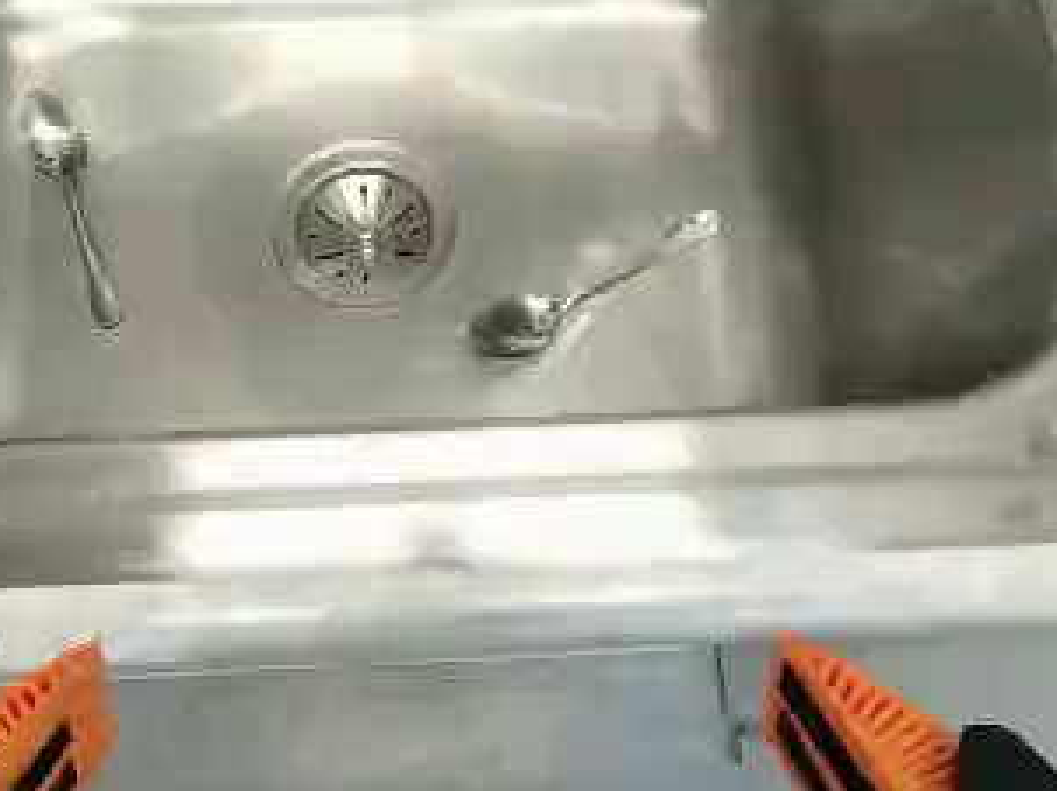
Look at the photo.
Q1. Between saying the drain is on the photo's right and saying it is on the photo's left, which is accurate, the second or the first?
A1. the second

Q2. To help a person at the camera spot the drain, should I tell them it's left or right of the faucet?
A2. right

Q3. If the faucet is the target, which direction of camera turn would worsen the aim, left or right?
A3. right

